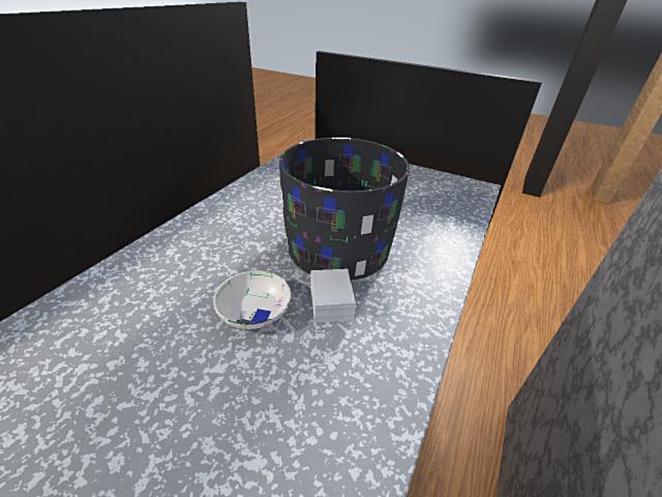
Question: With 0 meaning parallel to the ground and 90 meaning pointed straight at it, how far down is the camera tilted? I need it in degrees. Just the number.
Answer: 37

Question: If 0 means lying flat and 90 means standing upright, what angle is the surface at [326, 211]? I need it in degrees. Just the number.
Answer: 89

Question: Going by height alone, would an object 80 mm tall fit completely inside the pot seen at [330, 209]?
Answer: Yes

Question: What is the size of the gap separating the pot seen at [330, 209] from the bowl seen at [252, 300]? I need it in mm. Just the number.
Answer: 55

